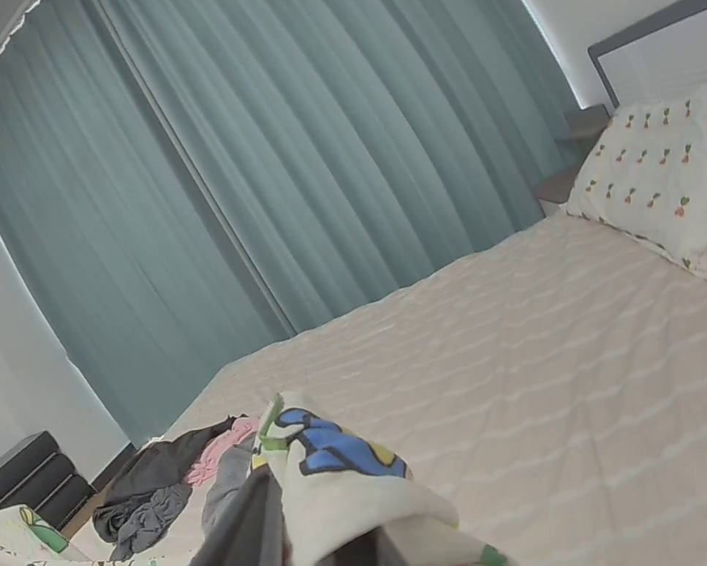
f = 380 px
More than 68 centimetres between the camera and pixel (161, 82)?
Yes
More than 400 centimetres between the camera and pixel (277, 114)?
No
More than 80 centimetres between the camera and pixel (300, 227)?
Yes
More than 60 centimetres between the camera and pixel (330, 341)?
Yes
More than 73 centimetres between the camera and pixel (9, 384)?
Yes
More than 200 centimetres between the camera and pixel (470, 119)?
No
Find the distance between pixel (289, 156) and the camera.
About 166 centimetres
